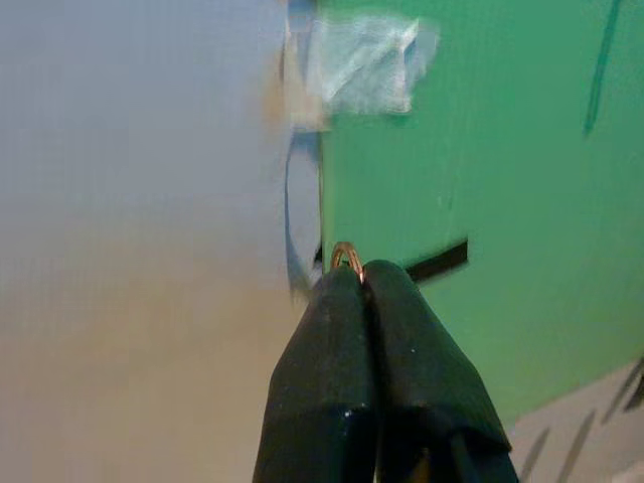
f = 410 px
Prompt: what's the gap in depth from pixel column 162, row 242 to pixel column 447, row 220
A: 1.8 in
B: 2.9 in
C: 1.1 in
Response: A

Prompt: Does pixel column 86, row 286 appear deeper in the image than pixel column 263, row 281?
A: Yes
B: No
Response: B

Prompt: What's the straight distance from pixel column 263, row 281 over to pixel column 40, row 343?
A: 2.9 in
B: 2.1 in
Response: A

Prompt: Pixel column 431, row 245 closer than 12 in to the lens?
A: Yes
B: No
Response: A

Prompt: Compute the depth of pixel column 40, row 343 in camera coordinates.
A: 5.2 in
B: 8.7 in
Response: A

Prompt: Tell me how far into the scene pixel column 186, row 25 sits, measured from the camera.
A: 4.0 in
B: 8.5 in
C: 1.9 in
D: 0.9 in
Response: A

